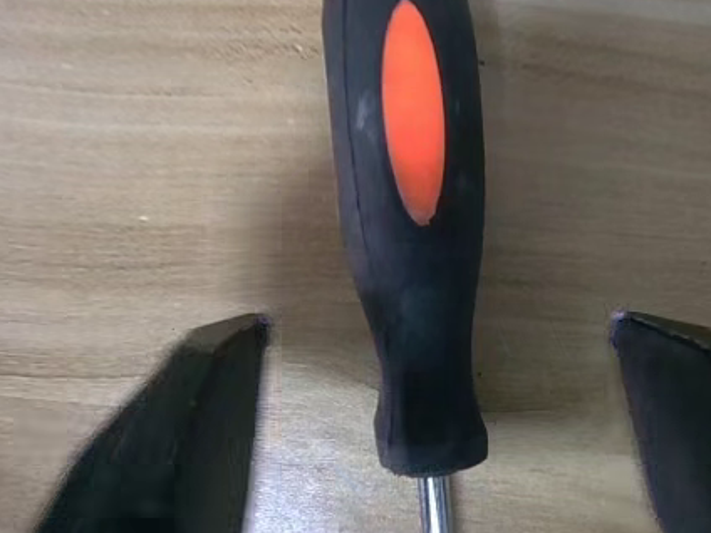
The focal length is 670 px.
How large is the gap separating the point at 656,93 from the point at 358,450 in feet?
0.288

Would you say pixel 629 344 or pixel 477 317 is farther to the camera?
pixel 477 317

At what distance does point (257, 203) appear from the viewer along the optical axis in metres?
0.125

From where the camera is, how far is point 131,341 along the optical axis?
0.127 metres

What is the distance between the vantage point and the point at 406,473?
10.6 cm

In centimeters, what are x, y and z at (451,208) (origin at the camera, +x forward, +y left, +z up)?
(10.3, -1.5, 0.9)

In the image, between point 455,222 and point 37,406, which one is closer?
point 455,222

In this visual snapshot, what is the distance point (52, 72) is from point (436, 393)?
9.3 centimetres

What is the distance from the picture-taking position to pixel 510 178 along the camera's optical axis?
12.3 centimetres

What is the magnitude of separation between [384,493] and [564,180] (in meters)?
0.068

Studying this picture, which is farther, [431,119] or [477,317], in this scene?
[477,317]

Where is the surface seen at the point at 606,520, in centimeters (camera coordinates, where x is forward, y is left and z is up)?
(12.2, -4.8, -4.8)

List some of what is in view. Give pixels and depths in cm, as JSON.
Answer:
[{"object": "orange-and-black handle", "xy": [416, 212], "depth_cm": 10.3}]

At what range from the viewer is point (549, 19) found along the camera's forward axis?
12.4cm

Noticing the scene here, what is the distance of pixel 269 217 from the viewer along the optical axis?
12.5cm

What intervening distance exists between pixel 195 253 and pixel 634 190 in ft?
0.274

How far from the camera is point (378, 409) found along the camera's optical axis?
4.36 inches

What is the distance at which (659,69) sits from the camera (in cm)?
12.3
